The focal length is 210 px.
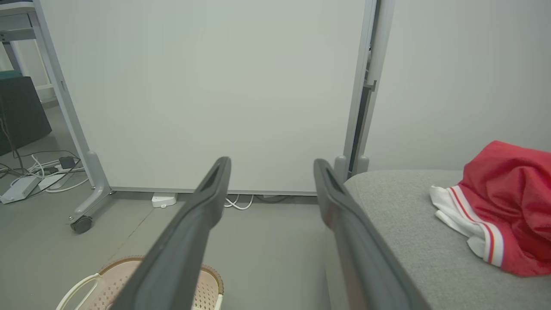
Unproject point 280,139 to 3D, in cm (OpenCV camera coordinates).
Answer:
(2.3, -4.8, 74.0)

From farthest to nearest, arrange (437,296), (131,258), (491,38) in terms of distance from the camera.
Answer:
1. (491,38)
2. (131,258)
3. (437,296)

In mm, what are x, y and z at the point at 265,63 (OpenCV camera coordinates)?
(-26, -271, 634)

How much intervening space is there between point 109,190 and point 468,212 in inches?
44.88

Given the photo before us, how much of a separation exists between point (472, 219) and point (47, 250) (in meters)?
1.15

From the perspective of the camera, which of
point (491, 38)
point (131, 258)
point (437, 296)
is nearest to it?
point (437, 296)

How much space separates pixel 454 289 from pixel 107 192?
1.10 meters

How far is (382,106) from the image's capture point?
2.205ft

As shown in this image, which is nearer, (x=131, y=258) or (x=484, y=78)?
(x=131, y=258)

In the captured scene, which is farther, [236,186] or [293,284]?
[236,186]

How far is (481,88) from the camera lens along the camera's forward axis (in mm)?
624

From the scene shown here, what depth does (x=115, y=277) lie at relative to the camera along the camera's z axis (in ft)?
1.55

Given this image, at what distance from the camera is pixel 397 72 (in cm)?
62.4

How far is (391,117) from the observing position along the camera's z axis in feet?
2.25

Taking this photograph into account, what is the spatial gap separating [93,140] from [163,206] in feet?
1.20

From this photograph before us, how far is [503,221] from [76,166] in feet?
5.41

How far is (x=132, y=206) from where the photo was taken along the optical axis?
877 millimetres

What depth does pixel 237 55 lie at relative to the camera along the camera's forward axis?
2.062ft

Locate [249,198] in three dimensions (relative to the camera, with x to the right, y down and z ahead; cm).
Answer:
(-10.9, 19.7, 92.8)

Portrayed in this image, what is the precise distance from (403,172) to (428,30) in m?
0.43

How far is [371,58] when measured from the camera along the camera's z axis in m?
0.62

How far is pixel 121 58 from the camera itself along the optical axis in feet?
2.12

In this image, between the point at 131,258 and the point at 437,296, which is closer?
the point at 437,296
